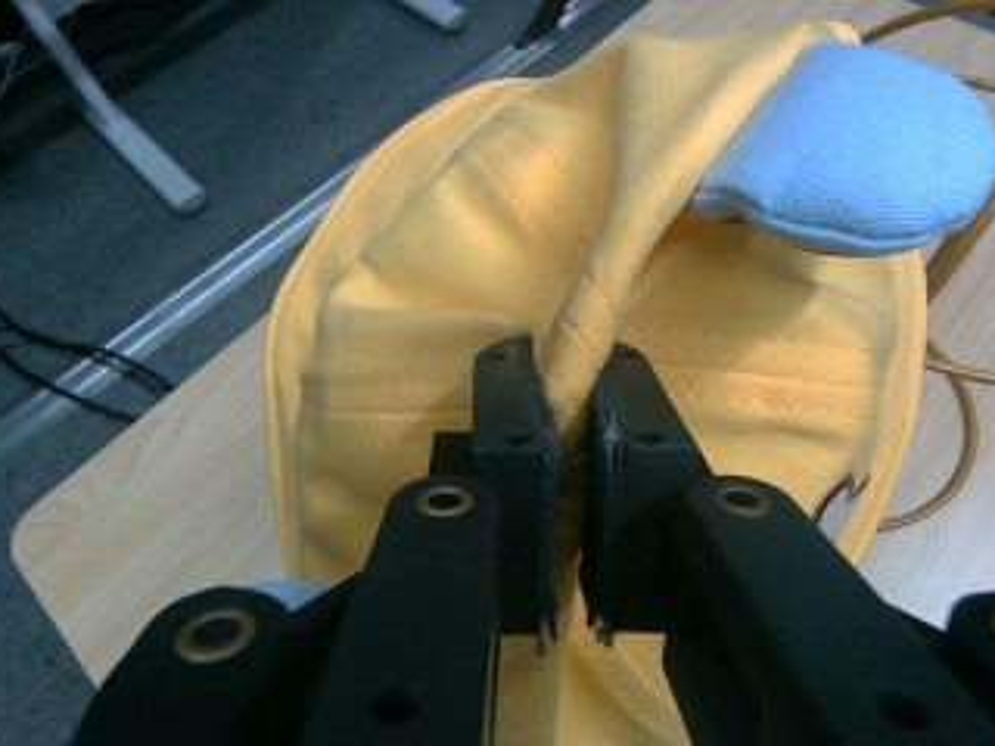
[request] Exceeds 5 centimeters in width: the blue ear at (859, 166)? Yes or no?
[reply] No.
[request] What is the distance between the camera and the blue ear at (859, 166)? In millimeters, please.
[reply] About 93 millimeters.
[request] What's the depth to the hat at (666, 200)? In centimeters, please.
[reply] About 10.2 centimeters.
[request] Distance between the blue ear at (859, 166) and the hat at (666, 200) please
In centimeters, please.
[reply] About 2.6 centimeters.
